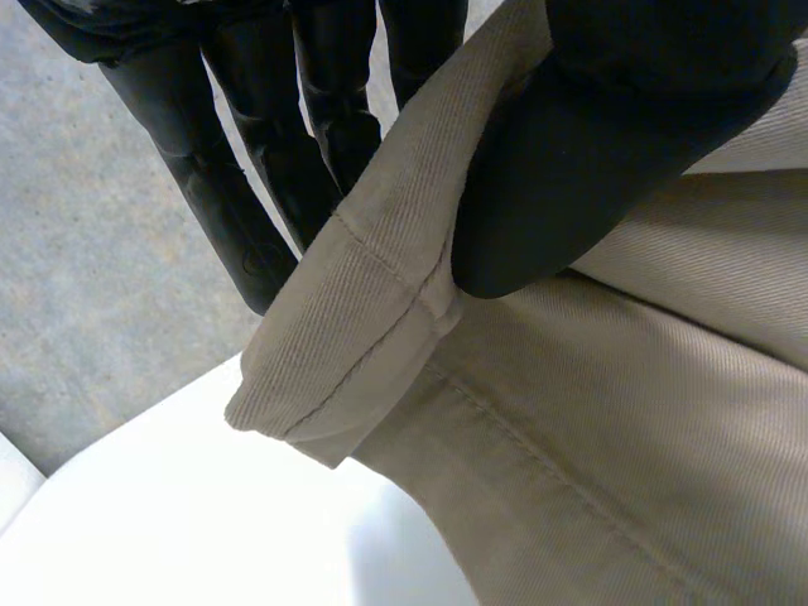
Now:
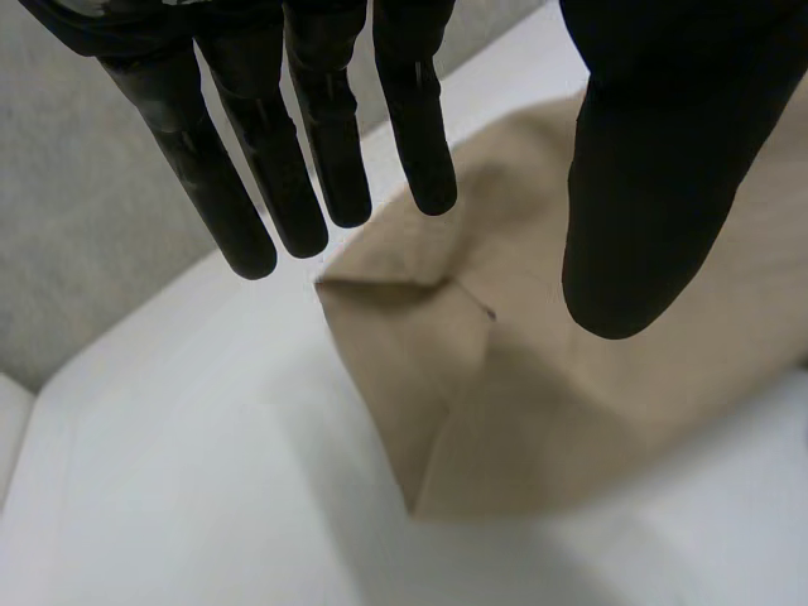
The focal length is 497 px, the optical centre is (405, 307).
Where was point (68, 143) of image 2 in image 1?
[120, 244]
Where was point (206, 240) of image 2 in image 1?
[233, 341]
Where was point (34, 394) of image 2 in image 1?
[45, 476]
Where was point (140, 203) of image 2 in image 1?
[175, 302]
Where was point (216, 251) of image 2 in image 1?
[240, 354]
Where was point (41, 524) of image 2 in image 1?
out of view
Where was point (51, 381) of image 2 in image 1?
[64, 466]
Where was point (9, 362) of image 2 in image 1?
[33, 442]
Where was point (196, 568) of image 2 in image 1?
out of view
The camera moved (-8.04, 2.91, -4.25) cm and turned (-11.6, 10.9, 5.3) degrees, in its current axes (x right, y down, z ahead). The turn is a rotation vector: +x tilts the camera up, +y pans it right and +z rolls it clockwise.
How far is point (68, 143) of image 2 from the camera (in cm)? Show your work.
In image 1: (120, 244)
Lens distortion: small
Without the rotation = (120, 244) rotated by (11.6, -10.9, -5.3) degrees = (-52, 157)
Shift in x = -52 - 68 = -120 px
Pixels from centre = -52 - 405 = -457 px
Depth = (focal length * move right - pixels from centre * move ahead) / shift = (497 * (-8.04) - (-457) * (-4.25)) / (-120) = (-3995.88 - 1942.25) / (-120) = -5938.13 / (-120) = 49.5 cm
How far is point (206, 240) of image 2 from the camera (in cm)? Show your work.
In image 1: (233, 341)
Lens distortion: small
Without the rotation = (233, 341) rotated by (11.6, -10.9, -5.3) degrees = (117, 260)
Shift in x = 117 - 206 = -89 px
Pixels from centre = 117 - 405 = -288 px
Depth = (focal length * move right - pixels from centre * move ahead) / shift = (497 * (-8.04) - (-288) * (-4.25)) / (-89) = (-3995.88 - 1224) / (-89) = -5219.88 / (-89) = 58.7 cm
